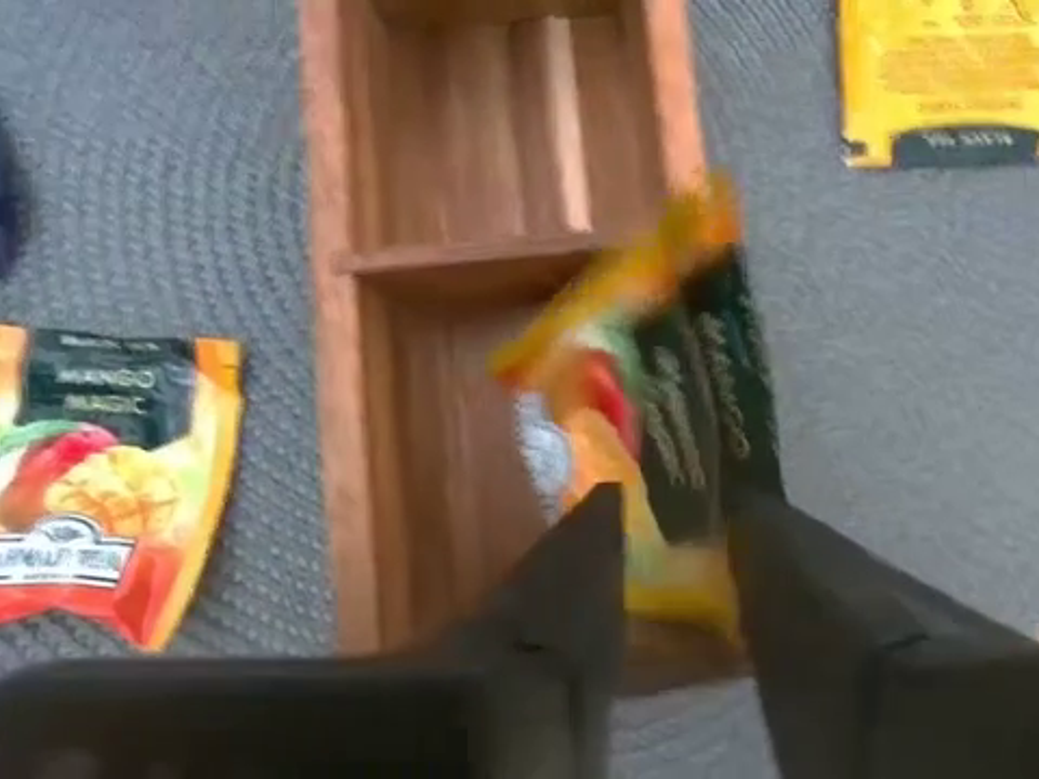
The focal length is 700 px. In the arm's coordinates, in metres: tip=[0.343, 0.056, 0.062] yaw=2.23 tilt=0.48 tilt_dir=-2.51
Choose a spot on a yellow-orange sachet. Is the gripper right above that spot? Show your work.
Yellow-orange sachet: at (646, 412)
Spot straight below the gripper: (678, 510)
Gap right in the picture ≈ -0.006 m
Gap up in the picture ≈ 0.017 m
Picture right, in the arm's axes = (cos(yaw), sin(yaw)) = (cos(2.23), sin(2.23)) = (-0.612, 0.790)
Picture up, in the arm's axes = (-sin(yaw), cos(yaw)) = (-0.790, -0.612)
Move = gap right × picture right + gap up × picture up = -0.006 × (-0.612, 0.790) + 0.017 × (-0.790, -0.612) = (-0.010, -0.015) m
Target = tip + move = (0.343, 0.056) + (-0.010, -0.015) = (0.333, 0.041) m
Length of the move = √((-0.010)² + (-0.015)²) = 0.018 m
Lined up (within 0.02 m)? 0.018 < 0.02, so yes
